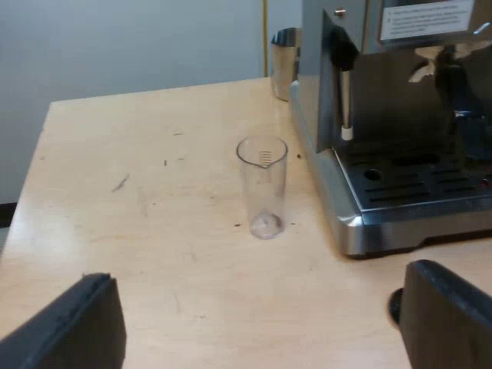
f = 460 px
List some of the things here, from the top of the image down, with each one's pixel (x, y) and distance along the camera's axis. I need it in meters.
- stainless steel cup: [286, 44], 0.715 m
- silver espresso machine: [391, 100], 0.515 m
- black portafilter: [473, 129], 0.336 m
- black round object: [394, 303], 0.447 m

